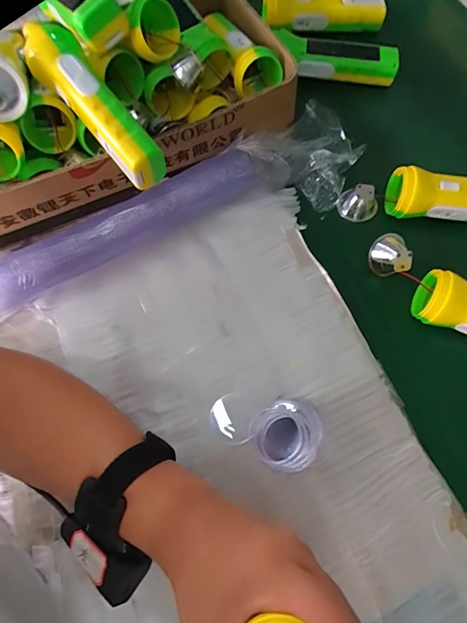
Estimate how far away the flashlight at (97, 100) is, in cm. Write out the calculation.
Edge pixels: (28, 23), (153, 185)
Real span: about 17.4 cm
Apparent span = sqrt((153 - 28)^2 + (185 - 23)^2) = 205 px
Focal length: about 380 px
Depth = focal length * real span / apparent span = 380 * 17.4 / 205 = 32.3 cm
